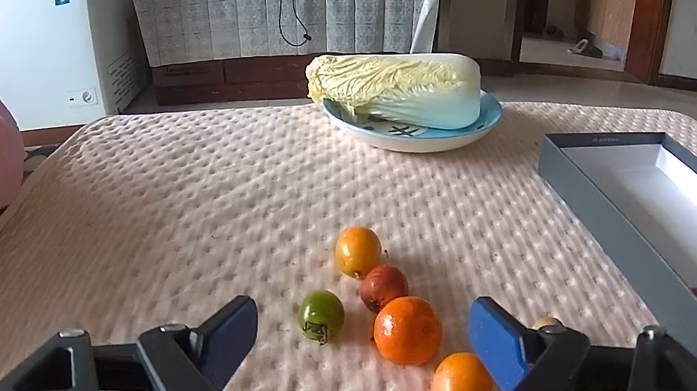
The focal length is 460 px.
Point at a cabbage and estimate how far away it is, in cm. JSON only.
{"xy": [432, 91], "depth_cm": 46.9}
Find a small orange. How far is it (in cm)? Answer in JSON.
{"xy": [408, 327], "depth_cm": 23.7}
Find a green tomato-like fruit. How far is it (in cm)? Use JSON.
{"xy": [319, 313], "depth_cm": 25.8}
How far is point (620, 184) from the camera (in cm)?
41.6
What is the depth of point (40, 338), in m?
0.242
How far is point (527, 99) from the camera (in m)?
2.025
